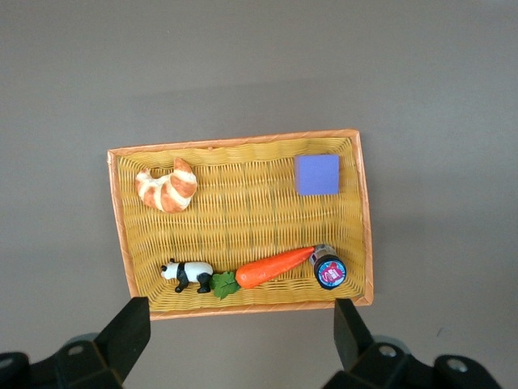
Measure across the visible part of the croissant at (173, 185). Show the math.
Real size ≈ 9.7 cm
Edge pixels: (140, 197), (196, 178)
Size in the image = √((196 − 140)² + (197 − 178)²) = 59 px
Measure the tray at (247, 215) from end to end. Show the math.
Real size ≈ 39.7 cm
Edge pixels: (118, 236), (369, 215)
Size in the image = √((369 − 118)² + (236 − 215)²) = 252 px
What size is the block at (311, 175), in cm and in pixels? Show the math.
Real size ≈ 6.6 cm
Edge pixels: (295, 175), (338, 175)
Size in the image = 338 − 295 = 43 px
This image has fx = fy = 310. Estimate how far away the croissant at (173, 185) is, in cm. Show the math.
Depth = focal length × real size ÷ size in the image = 310 × 9.7 ÷ 59 = 51.0 cm
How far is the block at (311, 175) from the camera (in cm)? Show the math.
Depth = focal length × real size ÷ size in the image = 310 × 6.6 ÷ 43 = 47.6 cm
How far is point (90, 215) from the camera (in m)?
0.562
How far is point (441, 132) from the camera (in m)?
0.540
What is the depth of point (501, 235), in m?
0.558
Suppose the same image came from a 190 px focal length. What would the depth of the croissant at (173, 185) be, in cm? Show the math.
Depth = focal length × real size ÷ size in the image = 190 × 9.7 ÷ 59 = 31.2 cm
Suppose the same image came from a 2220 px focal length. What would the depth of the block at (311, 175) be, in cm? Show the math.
Depth = focal length × real size ÷ size in the image = 2220 × 6.6 ÷ 43 = 340.7 cm
